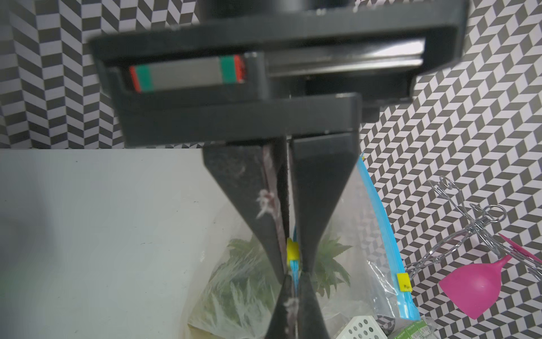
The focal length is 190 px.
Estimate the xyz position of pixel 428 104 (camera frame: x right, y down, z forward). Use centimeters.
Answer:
(41.0, -18.6, 52.9)

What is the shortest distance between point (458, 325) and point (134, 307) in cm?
80.3

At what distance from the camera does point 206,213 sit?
46.9 cm

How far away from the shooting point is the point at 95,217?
33.6cm

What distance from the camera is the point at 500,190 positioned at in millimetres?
464

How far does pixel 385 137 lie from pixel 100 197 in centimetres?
73.8

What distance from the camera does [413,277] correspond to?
1.981 ft

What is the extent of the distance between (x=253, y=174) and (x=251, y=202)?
0.01 metres

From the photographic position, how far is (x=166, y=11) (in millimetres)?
385

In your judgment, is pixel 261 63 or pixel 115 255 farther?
pixel 115 255

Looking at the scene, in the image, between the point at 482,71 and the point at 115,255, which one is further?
the point at 482,71

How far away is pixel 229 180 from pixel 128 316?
1.127 ft

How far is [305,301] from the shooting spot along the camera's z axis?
6.8 cm

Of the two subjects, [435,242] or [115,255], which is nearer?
[115,255]

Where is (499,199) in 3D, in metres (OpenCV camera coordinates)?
(0.539, 0.054, 0.466)

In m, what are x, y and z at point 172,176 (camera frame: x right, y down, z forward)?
(-0.284, 0.005, 0.494)

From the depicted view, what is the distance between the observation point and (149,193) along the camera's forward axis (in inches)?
16.72

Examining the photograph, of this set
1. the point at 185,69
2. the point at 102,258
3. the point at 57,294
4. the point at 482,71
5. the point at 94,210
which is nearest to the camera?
the point at 185,69

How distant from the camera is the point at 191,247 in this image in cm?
38.9

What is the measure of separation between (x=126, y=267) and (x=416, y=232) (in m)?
0.73

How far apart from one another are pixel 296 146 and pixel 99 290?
0.38 metres

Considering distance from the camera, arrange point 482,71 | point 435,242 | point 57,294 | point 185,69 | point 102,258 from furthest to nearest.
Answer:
point 435,242 > point 482,71 > point 102,258 > point 57,294 > point 185,69

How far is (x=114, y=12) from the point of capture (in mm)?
346
